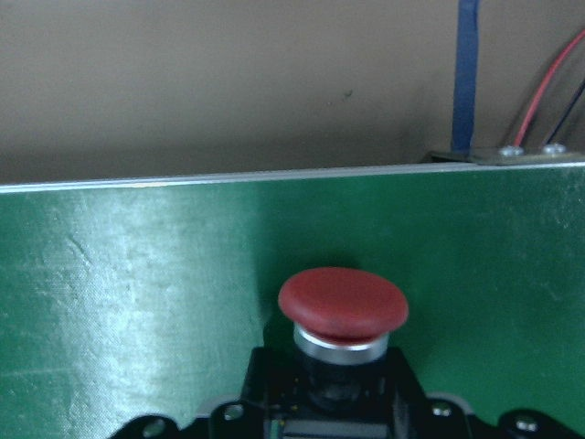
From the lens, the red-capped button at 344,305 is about 12.9 centimetres away.
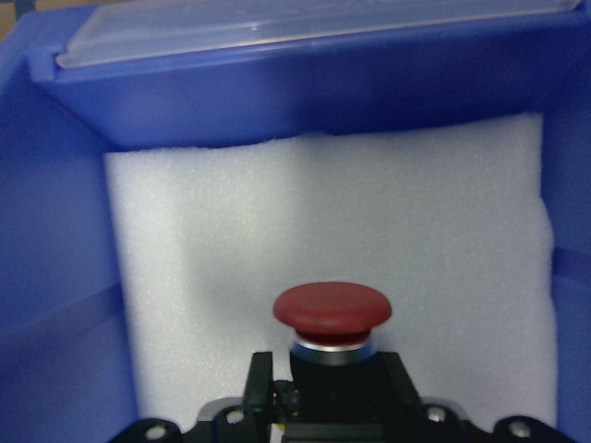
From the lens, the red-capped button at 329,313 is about 13.3 centimetres away.
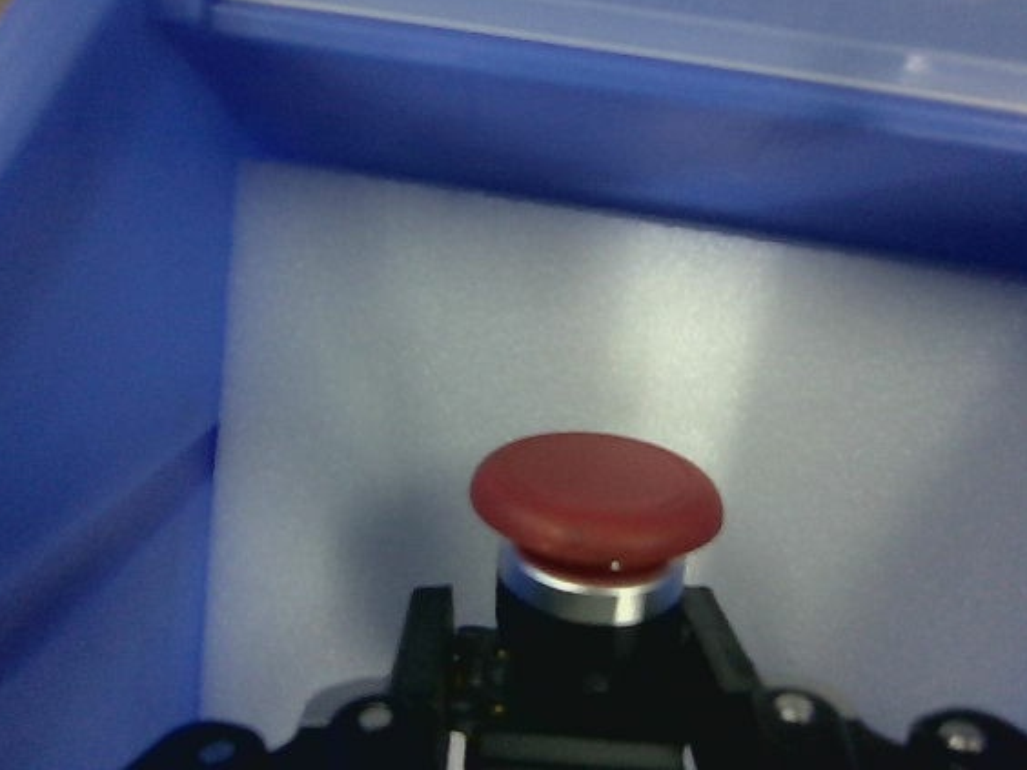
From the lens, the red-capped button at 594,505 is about 12.6 centimetres away.
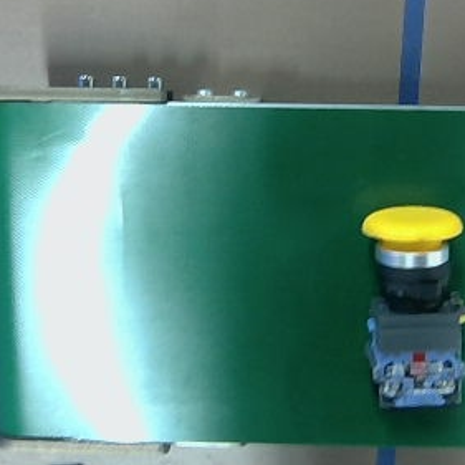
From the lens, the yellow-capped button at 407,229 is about 31.3 centimetres away.
